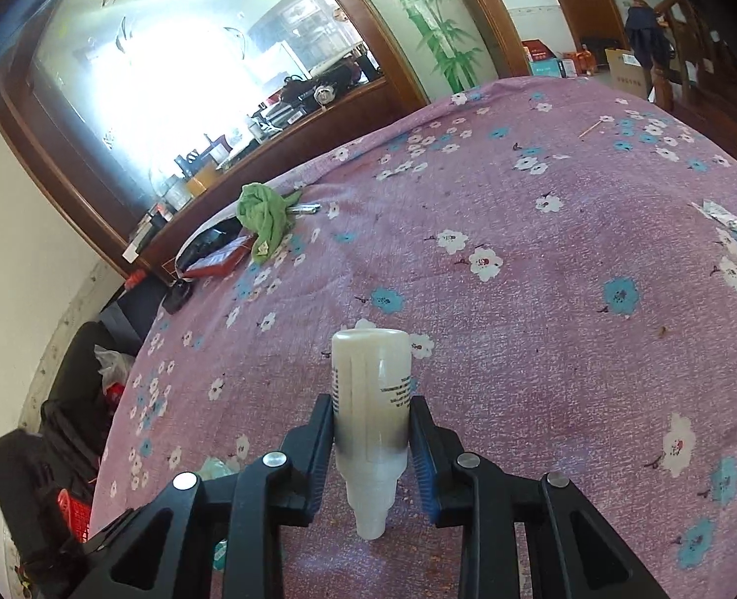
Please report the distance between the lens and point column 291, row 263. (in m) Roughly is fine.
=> 0.32 metres.
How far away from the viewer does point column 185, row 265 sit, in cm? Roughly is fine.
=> 51 centimetres.
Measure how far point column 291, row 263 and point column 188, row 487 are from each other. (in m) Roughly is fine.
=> 0.28 metres.
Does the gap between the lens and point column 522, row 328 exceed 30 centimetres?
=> No.
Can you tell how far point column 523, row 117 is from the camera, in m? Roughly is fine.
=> 0.29 metres.
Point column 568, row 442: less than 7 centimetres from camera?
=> No.
